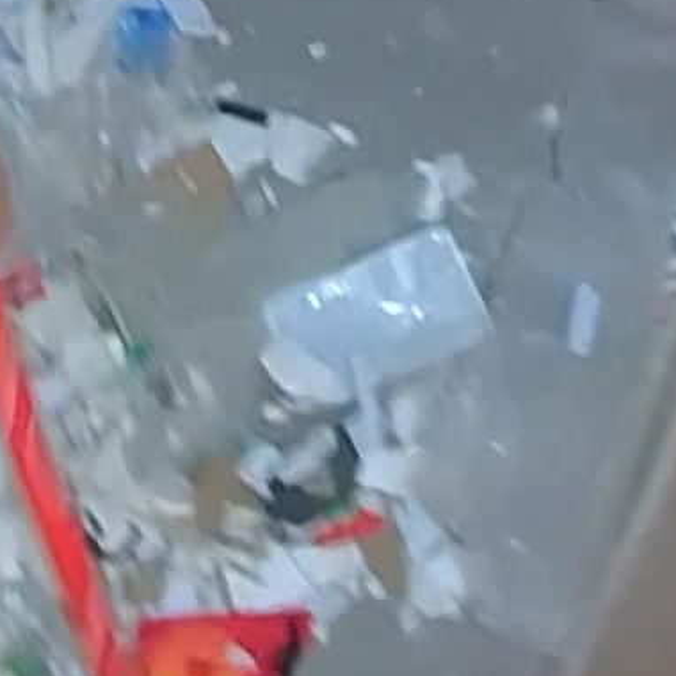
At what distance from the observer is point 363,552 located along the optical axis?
1135mm

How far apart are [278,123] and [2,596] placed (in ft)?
1.539

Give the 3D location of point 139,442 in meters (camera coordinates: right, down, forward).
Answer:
(-0.162, 0.084, 1.134)

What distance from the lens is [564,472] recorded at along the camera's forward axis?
1100 millimetres

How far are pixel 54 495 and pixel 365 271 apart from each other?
1.776 ft

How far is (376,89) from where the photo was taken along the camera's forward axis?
4.182 ft

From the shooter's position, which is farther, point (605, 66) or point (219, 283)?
point (605, 66)

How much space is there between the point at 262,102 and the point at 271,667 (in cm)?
48.6

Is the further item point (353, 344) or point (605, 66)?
point (605, 66)

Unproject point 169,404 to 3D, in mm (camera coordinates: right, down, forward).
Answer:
(-138, 54, 1139)

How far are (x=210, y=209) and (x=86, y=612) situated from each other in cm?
53.3

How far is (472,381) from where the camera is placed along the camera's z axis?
1.143 meters

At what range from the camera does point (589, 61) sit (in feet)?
4.275

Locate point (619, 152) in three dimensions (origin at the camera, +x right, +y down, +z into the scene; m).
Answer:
(0.259, -0.172, 1.283)

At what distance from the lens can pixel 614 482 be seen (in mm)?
1095

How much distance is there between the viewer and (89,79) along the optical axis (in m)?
1.167

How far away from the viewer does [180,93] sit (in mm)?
1224

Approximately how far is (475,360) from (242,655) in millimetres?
297

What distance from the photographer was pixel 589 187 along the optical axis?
1.268 metres

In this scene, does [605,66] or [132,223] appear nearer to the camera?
[132,223]

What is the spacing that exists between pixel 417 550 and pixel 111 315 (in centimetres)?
31.0
